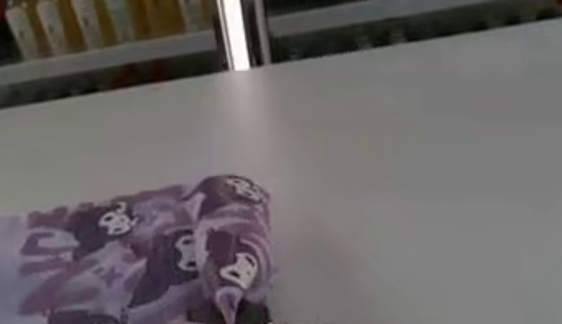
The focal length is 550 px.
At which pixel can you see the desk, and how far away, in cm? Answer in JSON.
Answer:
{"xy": [503, 181], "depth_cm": 34.8}

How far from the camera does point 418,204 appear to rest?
13.32 inches

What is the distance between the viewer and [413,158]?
38.6 centimetres

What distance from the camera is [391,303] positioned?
268 mm

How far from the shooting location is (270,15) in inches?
42.55

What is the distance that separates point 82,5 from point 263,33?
369mm

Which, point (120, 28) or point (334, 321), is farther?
point (120, 28)

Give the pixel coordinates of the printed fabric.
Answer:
(234, 273)

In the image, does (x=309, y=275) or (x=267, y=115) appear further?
(x=267, y=115)

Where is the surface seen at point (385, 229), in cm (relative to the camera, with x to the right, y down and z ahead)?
(5.9, 3.9, 32.0)

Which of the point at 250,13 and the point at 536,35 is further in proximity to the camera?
the point at 250,13

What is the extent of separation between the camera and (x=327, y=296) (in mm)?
277

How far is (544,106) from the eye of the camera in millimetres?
429

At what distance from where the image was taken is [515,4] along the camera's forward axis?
128.4 cm

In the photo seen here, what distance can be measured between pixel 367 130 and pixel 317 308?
19.6 cm

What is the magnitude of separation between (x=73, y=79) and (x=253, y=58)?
1.841 ft

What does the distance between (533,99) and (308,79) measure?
0.650 ft

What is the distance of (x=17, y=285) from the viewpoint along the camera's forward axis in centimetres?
29.0

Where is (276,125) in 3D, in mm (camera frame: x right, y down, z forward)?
(-5, -30, 464)
